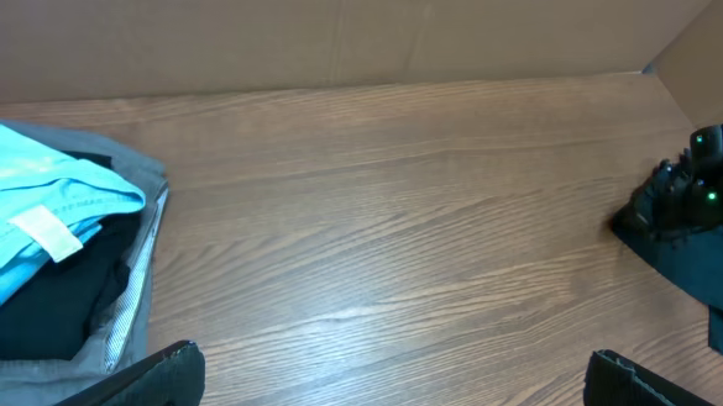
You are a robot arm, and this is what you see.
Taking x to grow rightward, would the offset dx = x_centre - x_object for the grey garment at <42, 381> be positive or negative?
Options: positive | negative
positive
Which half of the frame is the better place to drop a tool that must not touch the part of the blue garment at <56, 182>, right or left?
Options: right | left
right
